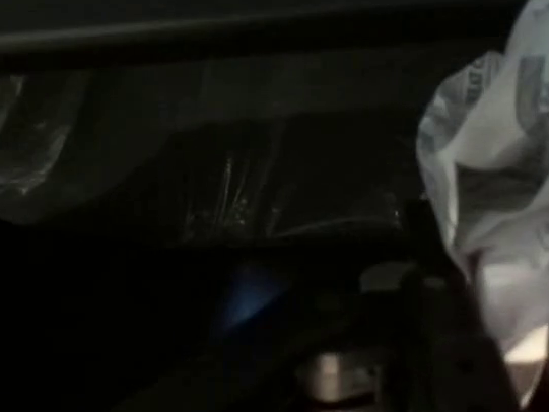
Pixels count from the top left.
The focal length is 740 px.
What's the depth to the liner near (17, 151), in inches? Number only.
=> 13.0
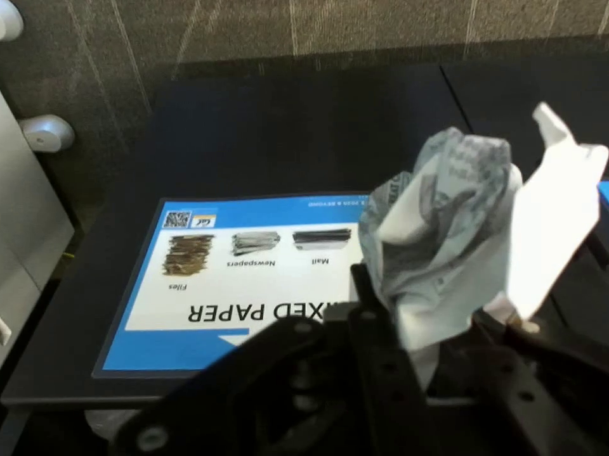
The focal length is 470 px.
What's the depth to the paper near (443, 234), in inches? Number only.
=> 4.9
